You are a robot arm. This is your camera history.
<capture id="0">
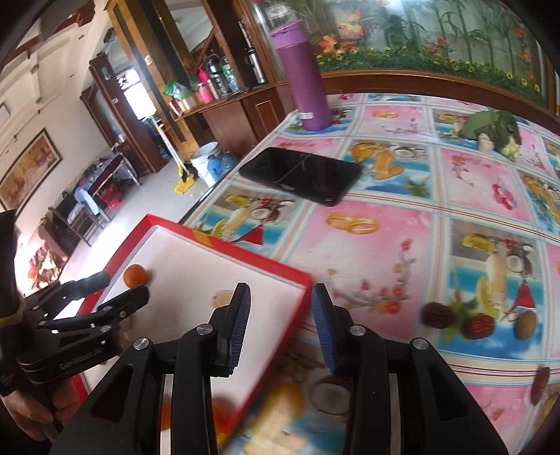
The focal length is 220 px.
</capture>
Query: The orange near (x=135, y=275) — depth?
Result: About 20.1 cm.
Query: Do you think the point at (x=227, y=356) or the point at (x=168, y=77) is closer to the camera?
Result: The point at (x=227, y=356).
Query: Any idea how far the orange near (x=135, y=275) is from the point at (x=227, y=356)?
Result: About 19.7 cm.
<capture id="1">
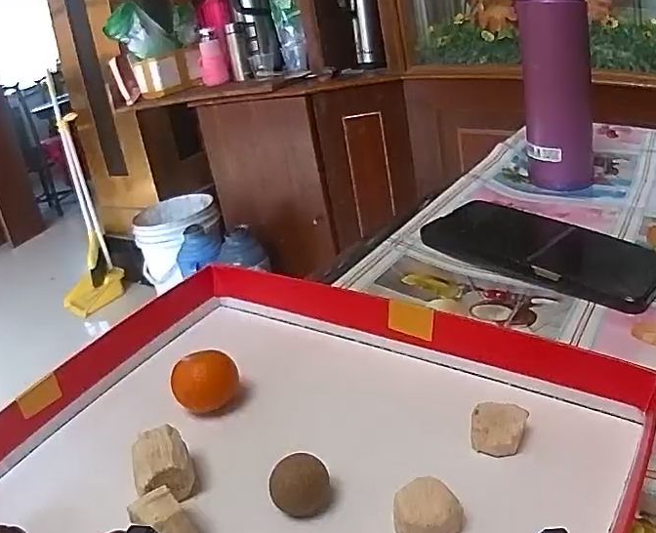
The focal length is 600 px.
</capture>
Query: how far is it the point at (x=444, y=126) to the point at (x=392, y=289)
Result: About 119.4 cm.
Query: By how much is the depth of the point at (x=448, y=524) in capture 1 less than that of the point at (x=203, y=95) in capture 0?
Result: 116.7 cm.
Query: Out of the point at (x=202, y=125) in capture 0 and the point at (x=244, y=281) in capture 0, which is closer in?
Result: The point at (x=244, y=281) in capture 0.
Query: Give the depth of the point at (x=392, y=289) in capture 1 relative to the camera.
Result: About 37.1 cm.
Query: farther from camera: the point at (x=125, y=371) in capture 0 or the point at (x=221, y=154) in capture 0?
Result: The point at (x=221, y=154) in capture 0.
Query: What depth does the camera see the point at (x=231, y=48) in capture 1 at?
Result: About 173.1 cm.
